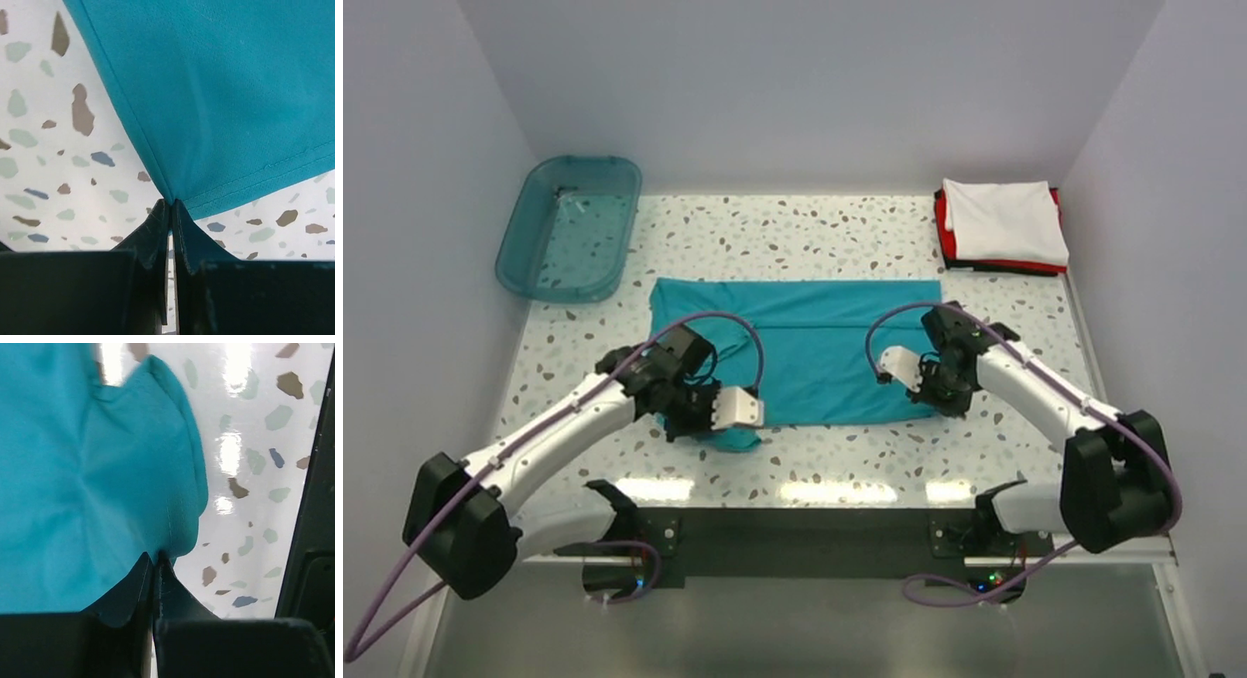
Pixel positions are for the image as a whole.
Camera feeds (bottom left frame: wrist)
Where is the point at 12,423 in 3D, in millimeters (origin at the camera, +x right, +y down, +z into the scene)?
(-102, -57, 179)

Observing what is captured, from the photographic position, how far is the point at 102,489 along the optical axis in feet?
0.63

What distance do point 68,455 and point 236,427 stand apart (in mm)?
115

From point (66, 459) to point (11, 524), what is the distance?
70 mm

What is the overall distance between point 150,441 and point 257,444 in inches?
2.85

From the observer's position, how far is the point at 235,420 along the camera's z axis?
0.583 ft

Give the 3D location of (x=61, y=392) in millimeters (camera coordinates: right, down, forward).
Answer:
(-66, -74, 169)

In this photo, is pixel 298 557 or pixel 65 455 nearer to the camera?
pixel 65 455

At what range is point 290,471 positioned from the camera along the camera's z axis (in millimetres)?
191

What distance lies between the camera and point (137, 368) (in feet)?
0.54

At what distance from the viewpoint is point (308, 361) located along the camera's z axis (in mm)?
162

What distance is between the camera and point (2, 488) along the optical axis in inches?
7.77

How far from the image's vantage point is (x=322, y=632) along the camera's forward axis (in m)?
0.23

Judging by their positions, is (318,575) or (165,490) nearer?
(165,490)

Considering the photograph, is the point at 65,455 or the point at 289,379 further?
the point at 65,455

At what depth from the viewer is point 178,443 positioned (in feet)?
0.59

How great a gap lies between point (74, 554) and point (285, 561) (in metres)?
0.17
